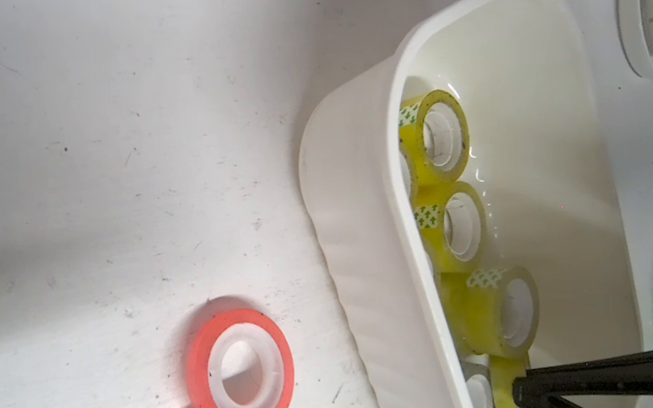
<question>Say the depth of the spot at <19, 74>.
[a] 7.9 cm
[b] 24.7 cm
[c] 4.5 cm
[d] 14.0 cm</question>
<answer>d</answer>
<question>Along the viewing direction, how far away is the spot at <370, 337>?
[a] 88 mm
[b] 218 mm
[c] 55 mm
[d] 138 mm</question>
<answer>b</answer>
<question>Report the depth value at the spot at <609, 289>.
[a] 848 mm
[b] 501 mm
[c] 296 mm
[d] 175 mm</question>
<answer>c</answer>
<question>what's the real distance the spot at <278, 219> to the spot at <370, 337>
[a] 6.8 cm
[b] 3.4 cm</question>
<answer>a</answer>
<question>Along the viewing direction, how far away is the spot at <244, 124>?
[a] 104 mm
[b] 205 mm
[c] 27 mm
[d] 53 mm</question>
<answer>b</answer>
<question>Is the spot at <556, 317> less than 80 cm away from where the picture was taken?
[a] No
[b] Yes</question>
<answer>b</answer>
